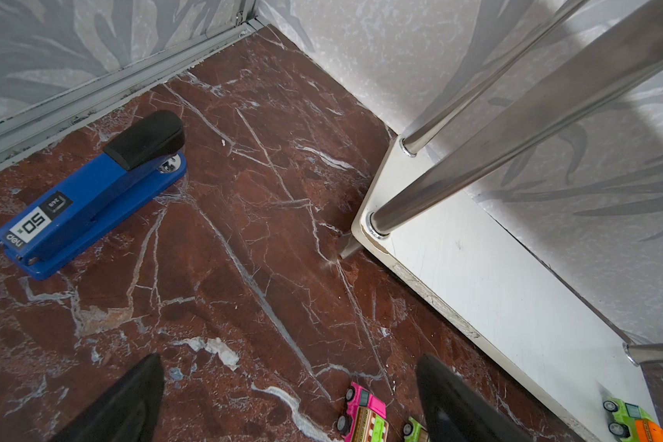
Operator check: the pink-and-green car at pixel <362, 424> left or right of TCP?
Right
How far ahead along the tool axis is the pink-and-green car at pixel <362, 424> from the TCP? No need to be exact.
62 millimeters
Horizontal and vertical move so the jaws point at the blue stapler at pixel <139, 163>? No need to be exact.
117 millimeters left, then 33 millimeters up
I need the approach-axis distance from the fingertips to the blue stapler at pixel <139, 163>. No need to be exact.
143 millimeters
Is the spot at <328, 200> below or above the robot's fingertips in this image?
Above
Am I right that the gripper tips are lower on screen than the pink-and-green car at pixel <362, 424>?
No
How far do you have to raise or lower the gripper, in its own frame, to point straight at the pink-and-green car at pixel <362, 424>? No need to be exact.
150 millimeters down
